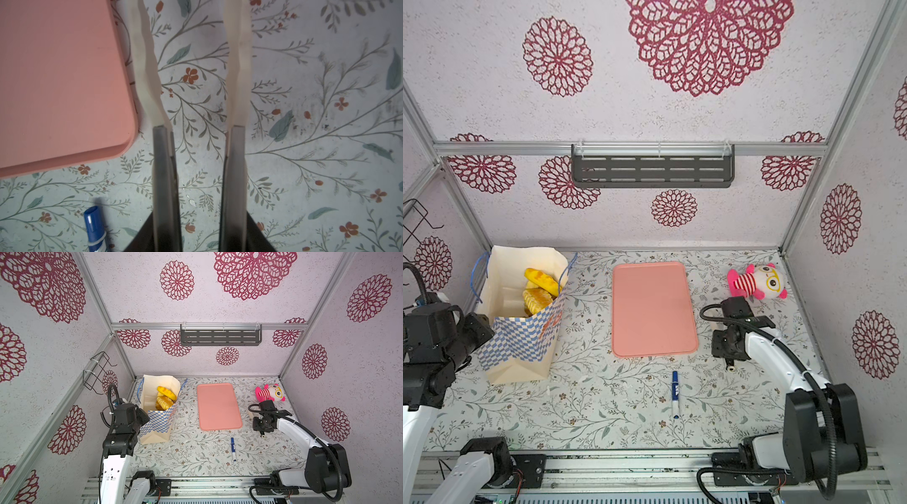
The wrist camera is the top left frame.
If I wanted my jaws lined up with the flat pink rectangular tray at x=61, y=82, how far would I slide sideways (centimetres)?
From here, 14.8 cm to the left.

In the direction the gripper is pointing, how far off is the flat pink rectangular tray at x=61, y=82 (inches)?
Estimated 3.7 in.

